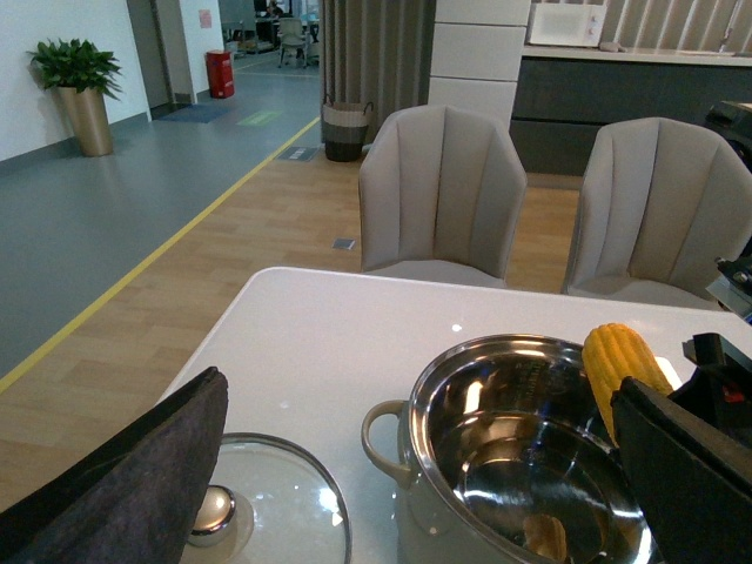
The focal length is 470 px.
### how far to the pot at (411, 524) from the fingertips
(Unit: cm)
The fingertips are 31.9 cm from the pot at (411, 524).

### How close are the fingertips to the corn at (623, 358), distance-wise in cm?
Approximately 27.7 cm.

